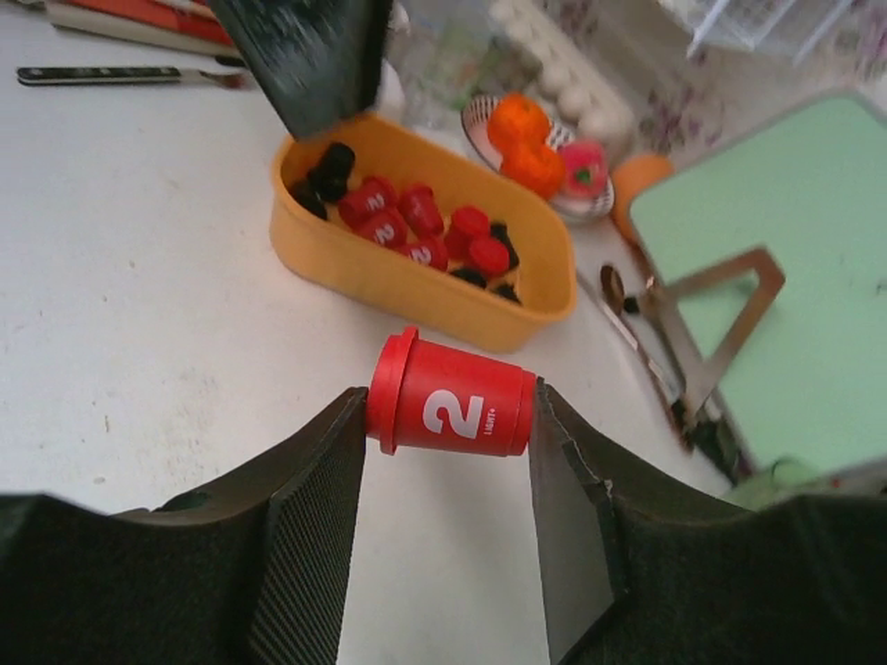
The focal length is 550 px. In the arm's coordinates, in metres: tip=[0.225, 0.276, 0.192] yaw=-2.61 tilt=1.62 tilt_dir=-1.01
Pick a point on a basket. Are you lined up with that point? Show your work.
Basket: at (319, 250)
Going straight down, the gripper lands at: (426, 401)
Gap right in the image ≈ -0.028 m
Gap up in the image ≈ 0.205 m
Image right, in the arm's axes = (cos(yaw), sin(yaw)) = (cos(-2.61), sin(-2.61)) = (-0.862, -0.507)
Image up, in the arm's axes = (-sin(yaw), cos(yaw)) = (0.507, -0.862)
Move = gap right × image right + gap up × image up = -0.028 × (-0.862, -0.507) + 0.205 × (0.507, -0.862) = (0.128, -0.163) m
Goal = tip + move = (0.225, 0.276) + (0.128, -0.163) = (0.353, 0.113) m
Distance to move = √(0.128² + (-0.163)²) = 0.207 m
Lined up (within 0.02 m)? 0.207 ≥ 0.02, so no
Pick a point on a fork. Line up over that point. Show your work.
Fork: at (29, 75)
Going straight down, the gripper lands at: (426, 401)
Gap right in the image ≈ -0.255 m
Gap up in the image ≈ 0.315 m
Image right, in the arm's axes = (cos(yaw), sin(yaw)) = (cos(-2.61), sin(-2.61)) = (-0.862, -0.507)
Image up, in the arm's axes = (-sin(yaw), cos(yaw)) = (0.507, -0.862)
Move = gap right × image right + gap up × image up = -0.255 × (-0.862, -0.507) + 0.315 × (0.507, -0.862) = (0.380, -0.142) m
Goal = tip + move = (0.225, 0.276) + (0.380, -0.142) = (0.605, 0.134) m
Distance to move = √(0.380² + (-0.142)²) = 0.406 m
Lined up already (within 0.02 m)? 0.406 ≥ 0.02, so no
